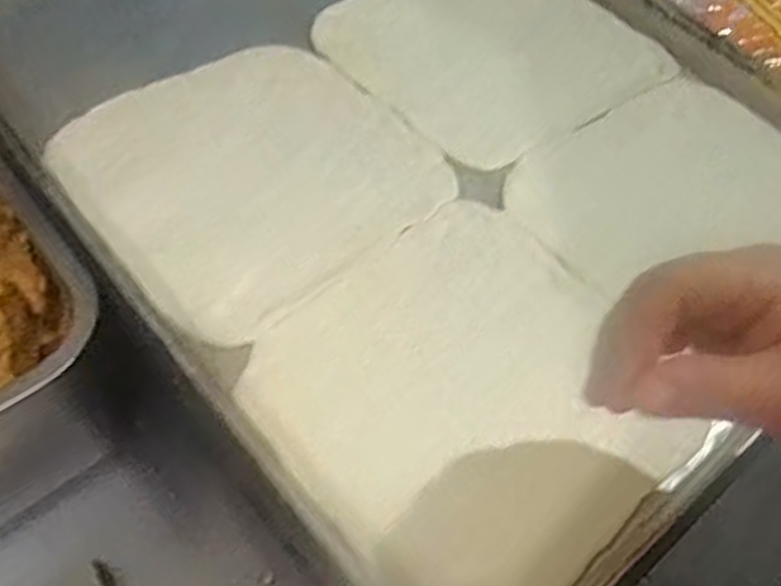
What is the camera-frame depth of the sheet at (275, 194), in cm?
47.7
